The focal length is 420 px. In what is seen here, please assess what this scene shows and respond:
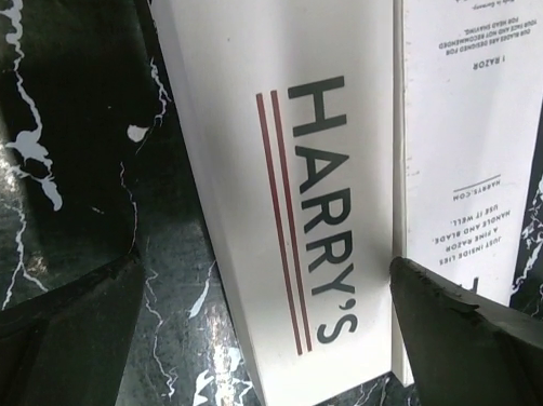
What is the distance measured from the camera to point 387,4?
0.107 meters

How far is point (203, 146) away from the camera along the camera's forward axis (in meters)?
0.109

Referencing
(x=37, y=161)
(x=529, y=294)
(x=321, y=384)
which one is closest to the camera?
(x=37, y=161)

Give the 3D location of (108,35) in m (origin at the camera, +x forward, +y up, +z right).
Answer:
(0.120, 0.048, -0.046)

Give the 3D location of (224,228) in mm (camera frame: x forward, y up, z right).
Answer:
(121, -7, -13)

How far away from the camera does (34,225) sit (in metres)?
0.135

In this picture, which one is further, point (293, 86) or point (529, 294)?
point (529, 294)

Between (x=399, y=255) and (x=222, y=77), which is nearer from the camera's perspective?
(x=222, y=77)

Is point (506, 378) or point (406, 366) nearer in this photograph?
point (506, 378)

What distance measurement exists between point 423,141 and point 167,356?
0.434ft

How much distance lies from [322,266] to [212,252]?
47mm

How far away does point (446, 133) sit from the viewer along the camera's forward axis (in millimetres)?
129

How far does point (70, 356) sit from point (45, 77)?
77 millimetres

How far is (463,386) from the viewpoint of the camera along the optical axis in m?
0.096

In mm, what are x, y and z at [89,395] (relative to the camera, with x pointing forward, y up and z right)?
(105, -49, -46)

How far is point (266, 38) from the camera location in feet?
0.334

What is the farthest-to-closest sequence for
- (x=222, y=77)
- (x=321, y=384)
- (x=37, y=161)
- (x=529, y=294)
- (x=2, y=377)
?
(x=529, y=294), (x=321, y=384), (x=37, y=161), (x=222, y=77), (x=2, y=377)

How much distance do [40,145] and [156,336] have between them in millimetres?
87

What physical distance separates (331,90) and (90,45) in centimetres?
6.9

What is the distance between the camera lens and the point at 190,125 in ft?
0.363

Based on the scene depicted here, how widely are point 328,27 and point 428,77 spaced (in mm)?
35

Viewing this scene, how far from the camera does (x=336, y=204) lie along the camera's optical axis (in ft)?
0.421

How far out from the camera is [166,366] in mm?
178
